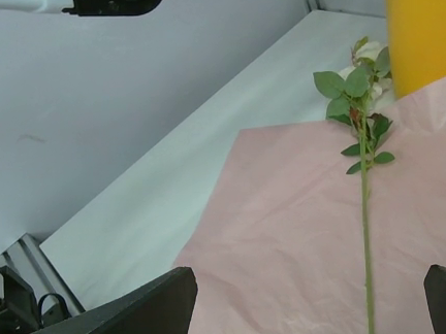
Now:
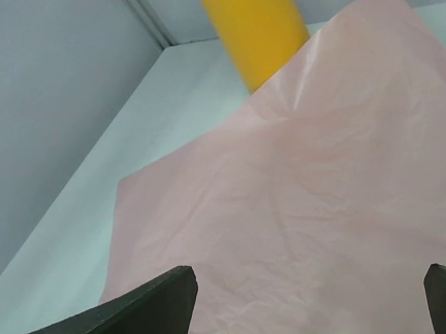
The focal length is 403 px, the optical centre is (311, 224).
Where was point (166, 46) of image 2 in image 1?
[314, 9]
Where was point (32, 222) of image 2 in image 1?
[140, 149]
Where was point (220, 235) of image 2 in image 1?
[318, 235]
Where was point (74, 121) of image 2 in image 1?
[206, 62]
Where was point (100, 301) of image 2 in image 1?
[183, 256]
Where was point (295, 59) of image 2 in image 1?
out of view
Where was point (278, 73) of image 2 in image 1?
[433, 83]
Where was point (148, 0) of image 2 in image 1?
out of view
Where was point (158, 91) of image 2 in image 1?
[293, 55]
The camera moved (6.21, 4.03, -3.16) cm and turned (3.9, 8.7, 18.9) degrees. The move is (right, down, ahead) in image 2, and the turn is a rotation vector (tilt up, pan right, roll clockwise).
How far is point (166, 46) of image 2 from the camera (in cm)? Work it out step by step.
Same point in image 1: (314, 9)
Lens distortion: small
Corrected for the turn = (314, 9) rotated by (-3.9, -8.7, -18.9) degrees = (189, 59)
Shift in x = 189 − 166 = 23 px
Pixels from centre = 189 − 311 = -122 px
Depth = (focal length × move right − pixels from centre × move ahead) ÷ shift = (403 × 6.21 − (-122) × (-3.16)) ÷ 23 = (2502.63 − 385.52) ÷ 23 = 2117.11 ÷ 23 = 92.0 cm
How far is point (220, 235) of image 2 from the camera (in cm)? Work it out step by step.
Same point in image 1: (318, 235)
Lens distortion: small
Corrected for the turn = (318, 235) rotated by (-3.9, -8.7, -18.9) degrees = (265, 270)
Shift in x = 265 − 220 = 45 px
Pixels from centre = 265 − 311 = -46 px
Depth = (focal length × move right − pixels from centre × move ahead) ÷ shift = (403 × 6.21 − (-46) × (-3.16)) ÷ 45 = (2502.63 − 145.36) ÷ 45 = 2357.27 ÷ 45 = 52.4 cm
